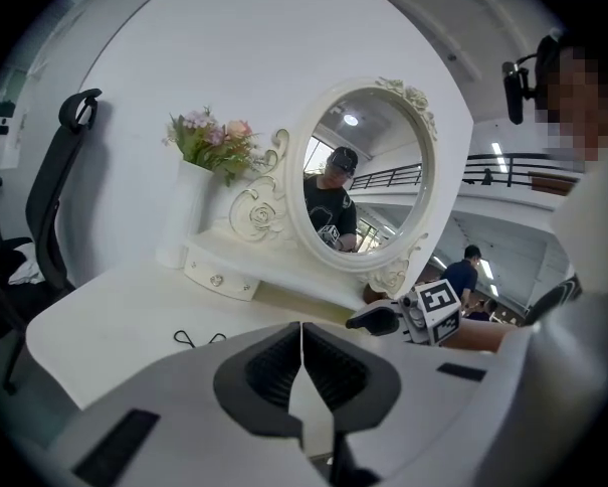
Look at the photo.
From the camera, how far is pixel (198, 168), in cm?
Roughly 24.7cm
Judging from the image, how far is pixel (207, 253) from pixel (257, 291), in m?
Roughly 0.180m
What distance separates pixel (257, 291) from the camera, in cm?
Roughly 39.6cm
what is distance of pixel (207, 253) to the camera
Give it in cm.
Roughly 27.2cm
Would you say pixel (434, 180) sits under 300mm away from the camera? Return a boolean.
False
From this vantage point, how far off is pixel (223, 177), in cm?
Roughly 33.0cm
